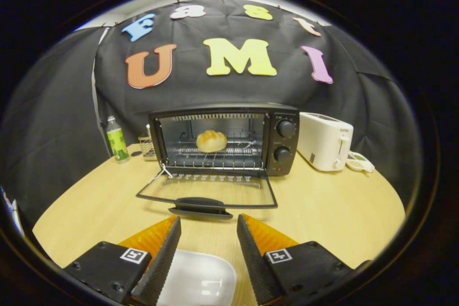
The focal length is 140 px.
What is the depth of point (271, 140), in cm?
27.4
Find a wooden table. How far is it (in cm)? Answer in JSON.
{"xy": [321, 212], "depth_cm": 19.9}
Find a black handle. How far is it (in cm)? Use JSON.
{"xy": [201, 208], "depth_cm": 22.5}
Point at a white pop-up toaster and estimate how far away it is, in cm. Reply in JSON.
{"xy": [325, 140], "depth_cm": 27.8}
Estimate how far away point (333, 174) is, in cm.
29.5
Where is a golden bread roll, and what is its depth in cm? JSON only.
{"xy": [211, 141], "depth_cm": 33.0}
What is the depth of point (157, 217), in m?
0.251
